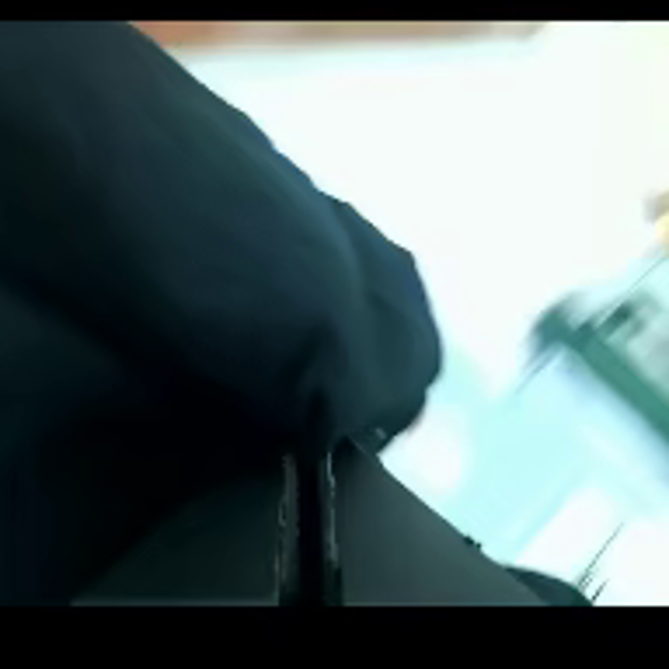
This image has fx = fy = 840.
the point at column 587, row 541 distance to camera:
801mm
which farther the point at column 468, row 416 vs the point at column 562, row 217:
The point at column 562, row 217
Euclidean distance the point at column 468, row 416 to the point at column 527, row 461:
76mm
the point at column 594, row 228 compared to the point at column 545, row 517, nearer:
The point at column 545, row 517
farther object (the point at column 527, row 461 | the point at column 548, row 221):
The point at column 548, row 221
